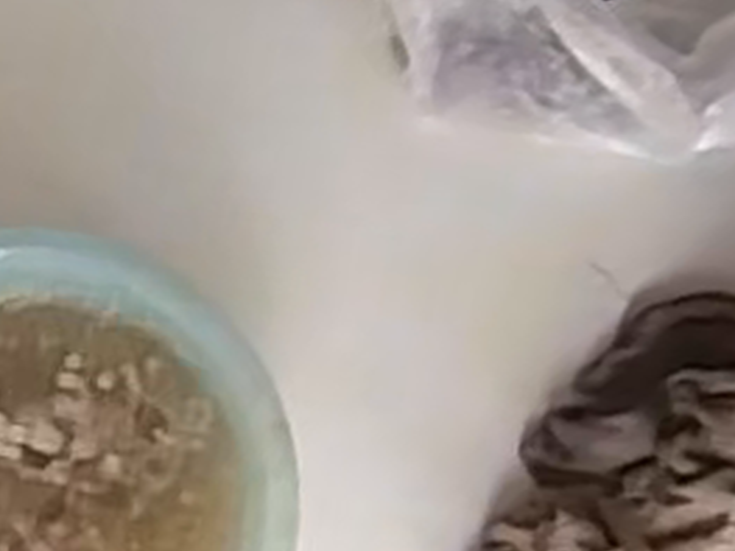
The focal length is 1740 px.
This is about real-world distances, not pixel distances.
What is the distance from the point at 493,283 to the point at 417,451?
11.7 centimetres

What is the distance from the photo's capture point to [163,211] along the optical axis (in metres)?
1.12

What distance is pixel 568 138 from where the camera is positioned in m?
1.12

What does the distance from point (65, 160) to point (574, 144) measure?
0.33 meters

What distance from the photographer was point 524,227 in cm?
113.1

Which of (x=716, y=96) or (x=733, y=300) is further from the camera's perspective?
(x=733, y=300)

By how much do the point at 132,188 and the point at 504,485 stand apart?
0.30 meters

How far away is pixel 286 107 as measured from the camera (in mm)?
1118

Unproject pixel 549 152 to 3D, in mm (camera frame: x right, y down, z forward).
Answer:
(117, -79, 1122)

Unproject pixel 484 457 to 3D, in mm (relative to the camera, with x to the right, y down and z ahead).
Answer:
(73, 114, 1112)

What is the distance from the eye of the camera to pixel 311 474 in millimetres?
1104

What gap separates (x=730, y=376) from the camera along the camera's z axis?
3.487 feet

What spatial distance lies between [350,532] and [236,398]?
0.427ft

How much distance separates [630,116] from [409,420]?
0.24m

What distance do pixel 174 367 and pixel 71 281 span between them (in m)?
0.08

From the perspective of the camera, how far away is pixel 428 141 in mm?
1121

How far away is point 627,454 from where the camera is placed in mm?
1079

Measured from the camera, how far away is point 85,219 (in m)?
1.12

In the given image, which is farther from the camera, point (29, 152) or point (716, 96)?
point (29, 152)

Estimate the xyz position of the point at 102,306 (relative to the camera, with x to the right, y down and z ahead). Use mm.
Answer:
(-160, 19, 1044)

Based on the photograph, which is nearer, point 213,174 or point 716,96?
point 716,96
